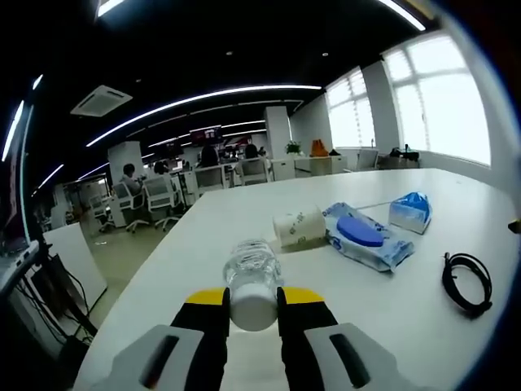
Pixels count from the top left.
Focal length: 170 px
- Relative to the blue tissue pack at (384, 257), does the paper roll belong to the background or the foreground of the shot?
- The background.
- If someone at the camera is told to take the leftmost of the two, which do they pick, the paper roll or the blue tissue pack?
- The paper roll.
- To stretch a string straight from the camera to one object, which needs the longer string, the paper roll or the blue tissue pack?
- The paper roll.
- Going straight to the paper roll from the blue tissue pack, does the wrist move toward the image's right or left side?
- Left.
